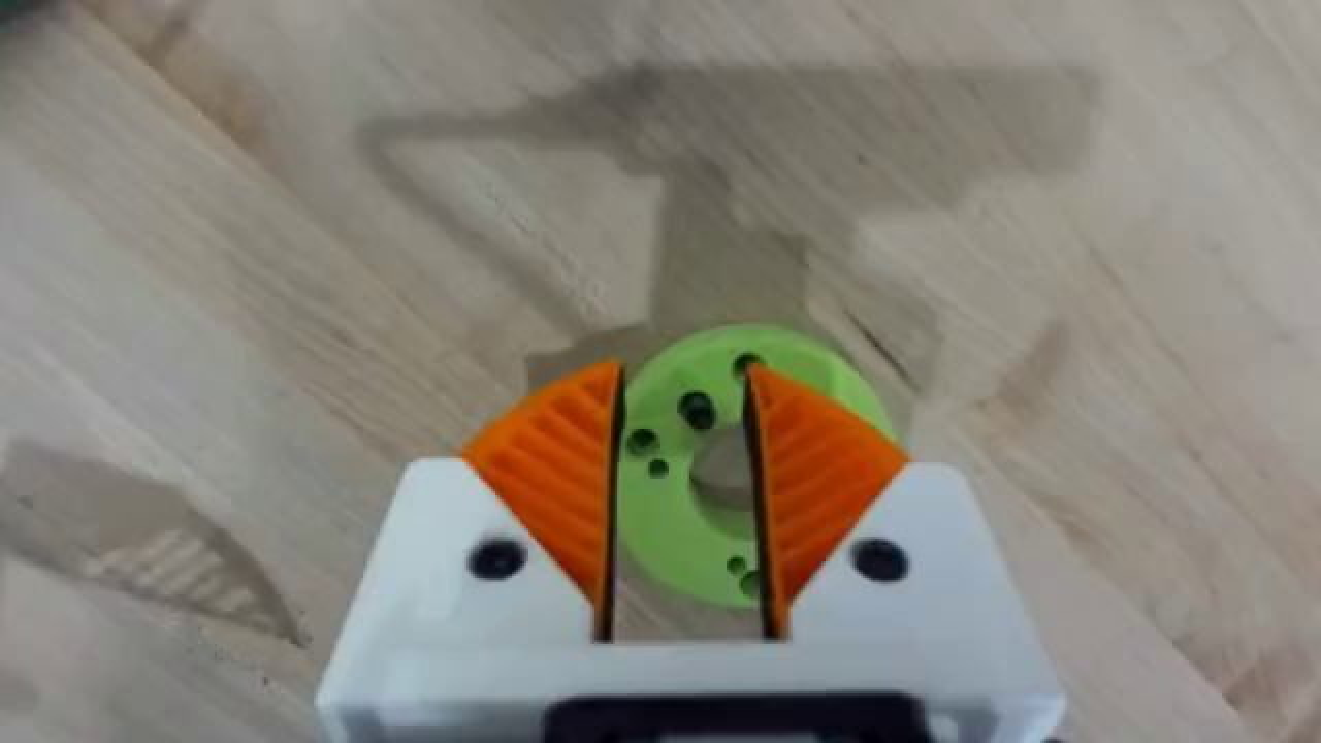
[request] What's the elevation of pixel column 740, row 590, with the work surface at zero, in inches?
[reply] It's 0.8 in up.
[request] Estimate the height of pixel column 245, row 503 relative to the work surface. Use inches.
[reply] It's 0.0 in up.
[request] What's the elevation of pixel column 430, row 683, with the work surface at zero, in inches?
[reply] It's 6.1 in up.
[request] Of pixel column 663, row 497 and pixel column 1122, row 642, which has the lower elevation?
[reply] It's pixel column 1122, row 642.
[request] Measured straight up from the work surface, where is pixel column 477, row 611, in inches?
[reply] Its height is 5.7 in.
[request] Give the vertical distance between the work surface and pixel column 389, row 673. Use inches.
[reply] It's 6.1 in up.
